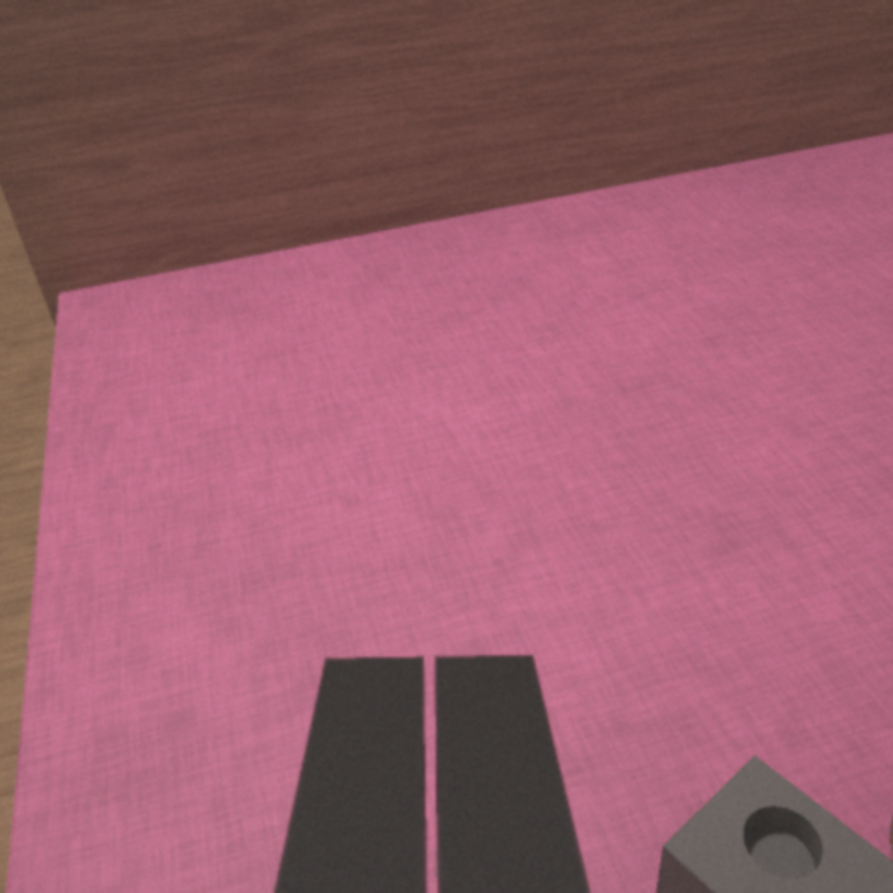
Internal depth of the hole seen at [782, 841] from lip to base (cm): 1.2
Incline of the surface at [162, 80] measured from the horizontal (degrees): 90
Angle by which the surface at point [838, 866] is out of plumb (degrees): 90
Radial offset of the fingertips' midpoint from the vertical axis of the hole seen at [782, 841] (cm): 11.7
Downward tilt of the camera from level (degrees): 39
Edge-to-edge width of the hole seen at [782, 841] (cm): 2.2
